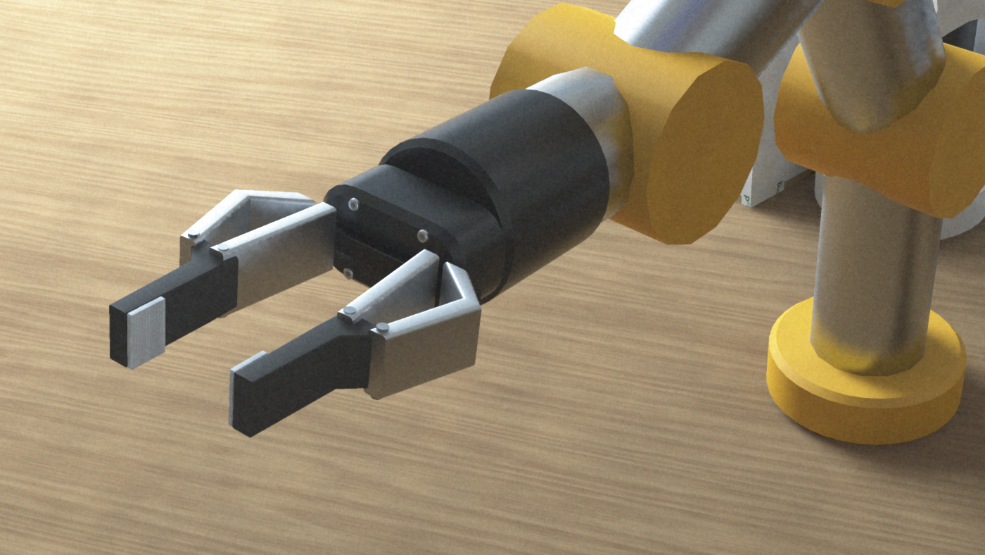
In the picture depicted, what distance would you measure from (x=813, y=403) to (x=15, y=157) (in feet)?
2.197

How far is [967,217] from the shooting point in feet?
3.650

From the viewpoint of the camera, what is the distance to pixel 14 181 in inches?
48.61

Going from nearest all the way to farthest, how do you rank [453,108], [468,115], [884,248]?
[468,115]
[884,248]
[453,108]

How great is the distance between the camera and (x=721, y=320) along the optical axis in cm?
105.2

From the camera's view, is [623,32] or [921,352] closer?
[623,32]

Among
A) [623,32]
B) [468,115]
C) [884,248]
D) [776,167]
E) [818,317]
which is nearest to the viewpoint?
[468,115]

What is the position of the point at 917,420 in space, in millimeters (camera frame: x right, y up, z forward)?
(245, -82, 933)

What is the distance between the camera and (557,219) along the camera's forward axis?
2.152 feet

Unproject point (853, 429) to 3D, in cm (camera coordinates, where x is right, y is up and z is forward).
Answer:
(20.9, -8.8, 93.6)

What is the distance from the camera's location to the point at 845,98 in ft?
2.709

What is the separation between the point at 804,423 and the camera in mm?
953

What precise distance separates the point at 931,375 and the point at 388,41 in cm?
63.7

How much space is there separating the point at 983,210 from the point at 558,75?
511 mm

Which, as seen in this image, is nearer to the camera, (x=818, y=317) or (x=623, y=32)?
(x=623, y=32)

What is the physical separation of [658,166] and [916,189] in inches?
7.94

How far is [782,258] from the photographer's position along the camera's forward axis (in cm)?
110.8

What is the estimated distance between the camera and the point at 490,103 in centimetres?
67.8

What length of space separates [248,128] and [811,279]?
472 millimetres

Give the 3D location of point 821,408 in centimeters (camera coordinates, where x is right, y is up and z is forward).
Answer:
(19.1, -7.6, 93.8)

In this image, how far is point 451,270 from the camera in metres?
0.597

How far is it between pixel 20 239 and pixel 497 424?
41.0 cm

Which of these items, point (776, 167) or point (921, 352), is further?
point (776, 167)
